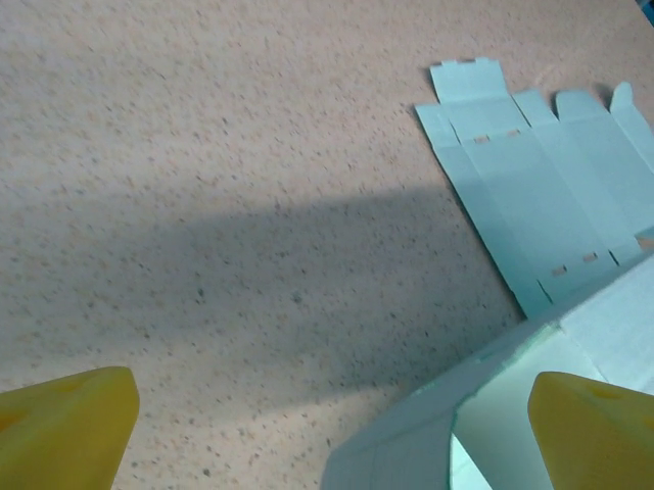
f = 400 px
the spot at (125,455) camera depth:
0.215 m
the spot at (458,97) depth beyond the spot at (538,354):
0.287 m
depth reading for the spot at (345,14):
0.409 m
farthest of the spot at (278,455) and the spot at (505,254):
The spot at (505,254)
